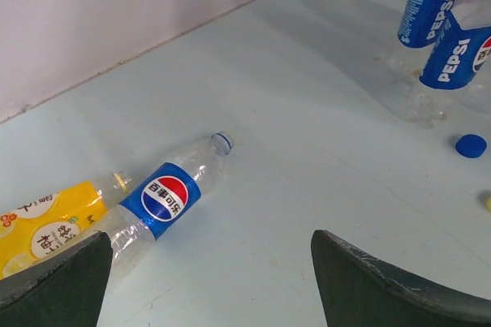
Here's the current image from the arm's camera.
The yellow-orange bottle or the blue Pepsi label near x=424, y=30: which is farther from the fingertips of the gripper?
Answer:
The blue Pepsi label
What horizontal direction, left or right, takes the yellow-orange bottle to the small blue cap near x=470, y=146 in this picture?
Answer:
Right
Which way in the image, up or down, should the robot move the yellow-orange bottle to put it at the small blue cap near x=470, y=146?
Answer:
Up
